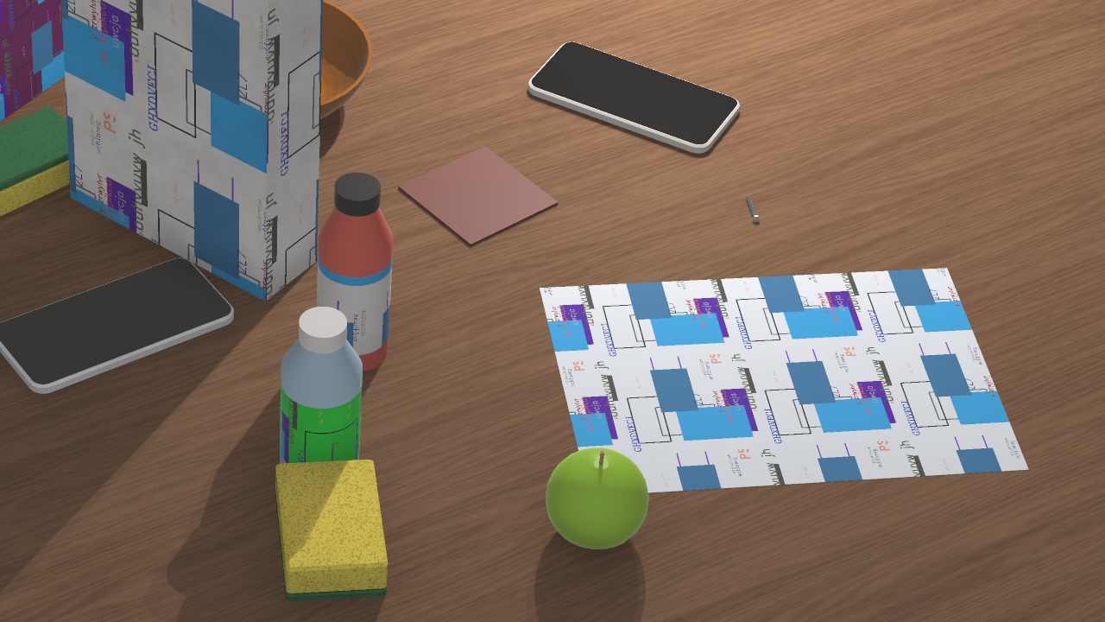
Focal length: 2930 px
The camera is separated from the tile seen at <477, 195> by 2.12 m.
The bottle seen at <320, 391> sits 1.83 m from the camera.
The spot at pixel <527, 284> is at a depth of 2.06 m.
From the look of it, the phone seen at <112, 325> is 1.98 m from the camera.
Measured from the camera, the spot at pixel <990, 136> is 2.23 m away.
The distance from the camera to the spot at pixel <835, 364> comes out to 2.01 m.
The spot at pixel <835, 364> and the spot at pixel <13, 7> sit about 0.64 m from each other.
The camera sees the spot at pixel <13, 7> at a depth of 2.11 m.
